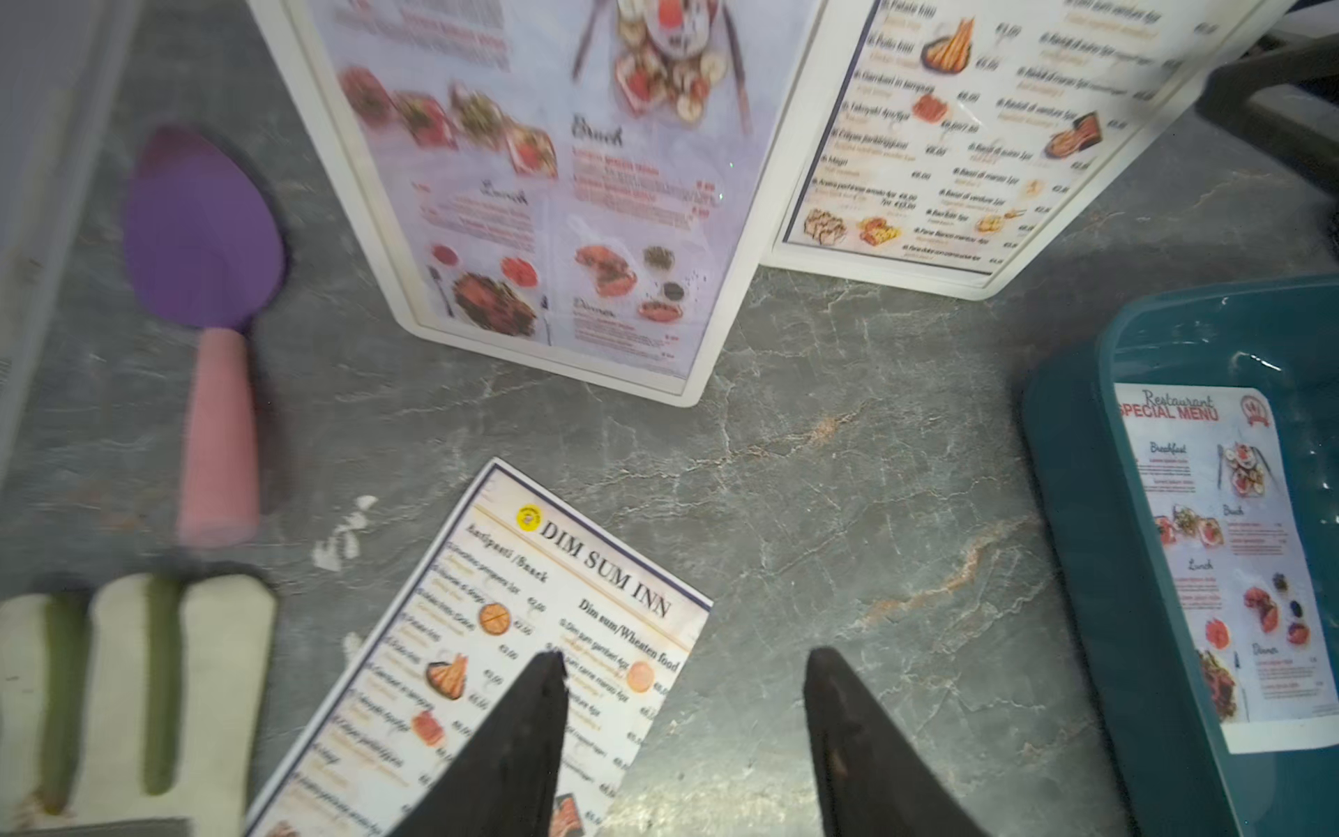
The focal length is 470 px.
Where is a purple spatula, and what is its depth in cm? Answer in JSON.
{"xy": [202, 236], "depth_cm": 25.0}
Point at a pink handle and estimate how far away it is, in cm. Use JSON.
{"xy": [220, 480], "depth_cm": 20.7}
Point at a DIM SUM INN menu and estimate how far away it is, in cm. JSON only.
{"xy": [523, 582], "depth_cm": 24.3}
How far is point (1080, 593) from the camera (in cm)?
26.7
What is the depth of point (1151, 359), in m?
0.321
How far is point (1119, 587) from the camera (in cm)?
24.0
